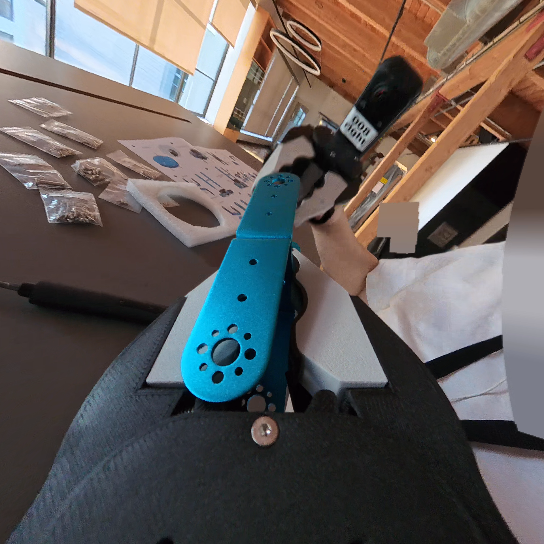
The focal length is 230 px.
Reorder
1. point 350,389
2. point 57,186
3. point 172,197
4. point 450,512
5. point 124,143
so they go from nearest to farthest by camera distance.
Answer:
point 450,512
point 350,389
point 57,186
point 172,197
point 124,143

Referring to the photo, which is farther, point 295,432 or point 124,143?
point 124,143

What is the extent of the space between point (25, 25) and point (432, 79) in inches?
246.53

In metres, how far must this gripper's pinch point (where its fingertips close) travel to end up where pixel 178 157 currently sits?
0.41

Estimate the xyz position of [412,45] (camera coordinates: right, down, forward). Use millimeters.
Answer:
(2205, -3544, 3571)

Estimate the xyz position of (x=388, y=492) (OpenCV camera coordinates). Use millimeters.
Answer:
(21, 40, 42)

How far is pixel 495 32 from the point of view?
2.45 m

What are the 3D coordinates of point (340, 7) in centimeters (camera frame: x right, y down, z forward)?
(132.9, -513.1, 443.2)

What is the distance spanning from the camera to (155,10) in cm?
325.9

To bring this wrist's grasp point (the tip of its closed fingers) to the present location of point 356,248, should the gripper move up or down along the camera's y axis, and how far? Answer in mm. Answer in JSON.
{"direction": "up", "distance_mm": 23}

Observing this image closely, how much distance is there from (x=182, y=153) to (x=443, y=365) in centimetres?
53.7

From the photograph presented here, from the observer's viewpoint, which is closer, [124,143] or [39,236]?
[39,236]

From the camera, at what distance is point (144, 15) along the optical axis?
10.418 ft

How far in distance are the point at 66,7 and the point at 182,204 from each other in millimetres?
4414

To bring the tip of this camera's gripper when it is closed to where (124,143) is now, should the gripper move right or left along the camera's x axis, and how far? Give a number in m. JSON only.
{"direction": "left", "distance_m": 0.250}

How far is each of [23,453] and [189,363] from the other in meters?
0.11

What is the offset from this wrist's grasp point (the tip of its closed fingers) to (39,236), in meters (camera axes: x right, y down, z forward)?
(-0.186, -0.014, 0.030)

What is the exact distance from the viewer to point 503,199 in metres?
4.08

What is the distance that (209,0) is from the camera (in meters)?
3.86

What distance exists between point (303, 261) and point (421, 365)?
0.218ft

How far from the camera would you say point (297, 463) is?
0.149 ft

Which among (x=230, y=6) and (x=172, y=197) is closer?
(x=172, y=197)

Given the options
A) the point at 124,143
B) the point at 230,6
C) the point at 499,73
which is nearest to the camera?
the point at 124,143

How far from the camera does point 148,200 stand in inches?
10.82

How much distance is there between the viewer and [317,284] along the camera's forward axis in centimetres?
10.1

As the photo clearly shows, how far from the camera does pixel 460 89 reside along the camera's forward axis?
3.18 metres

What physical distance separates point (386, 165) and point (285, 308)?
5.03 metres
